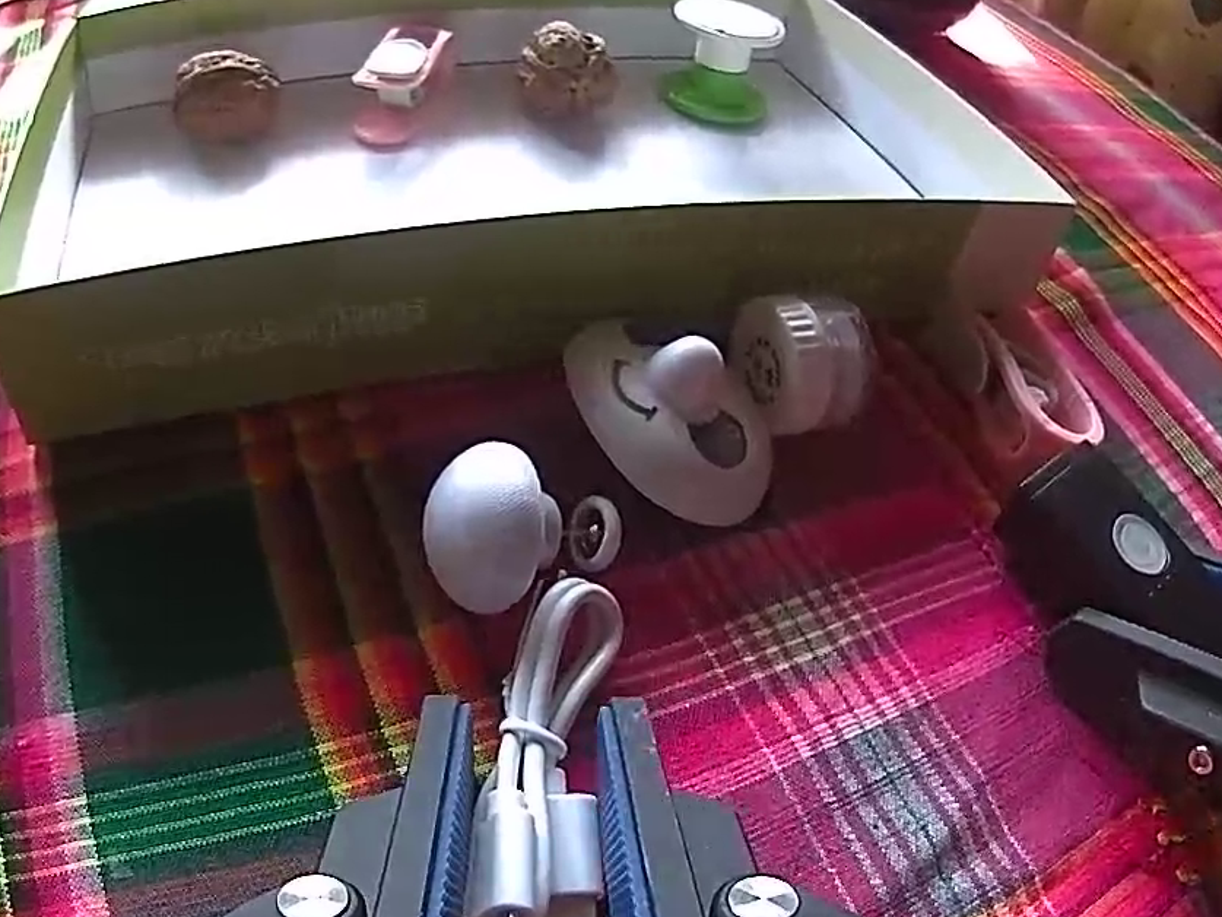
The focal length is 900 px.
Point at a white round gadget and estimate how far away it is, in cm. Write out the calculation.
Position in the image: (488, 529)
Endpoints: (437, 578), (538, 477)
Apparent size = sqrt((538 - 437)^2 + (578 - 477)^2) = 143 px
Real size ≈ 2.1 cm
Distance from the camera = focal length * real size / apparent size = 900 * 2.1 / 143 = 13.2 cm
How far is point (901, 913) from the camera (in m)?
0.114
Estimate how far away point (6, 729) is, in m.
0.121
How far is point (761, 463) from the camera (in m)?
0.152
